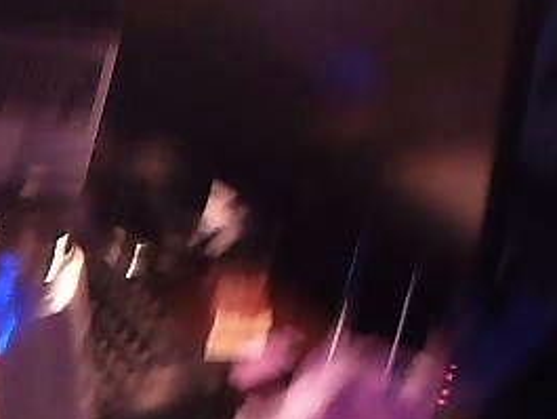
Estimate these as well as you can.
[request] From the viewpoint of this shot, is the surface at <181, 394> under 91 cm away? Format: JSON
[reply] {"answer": true}
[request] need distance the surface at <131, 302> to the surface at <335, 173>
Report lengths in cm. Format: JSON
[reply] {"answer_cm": 21.5}
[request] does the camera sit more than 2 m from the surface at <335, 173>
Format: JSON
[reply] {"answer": false}
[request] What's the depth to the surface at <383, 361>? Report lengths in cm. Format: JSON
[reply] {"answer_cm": 69.8}
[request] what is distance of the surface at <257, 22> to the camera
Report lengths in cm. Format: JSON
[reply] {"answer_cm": 95.0}
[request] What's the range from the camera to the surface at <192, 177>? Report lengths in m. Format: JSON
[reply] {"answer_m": 1.023}
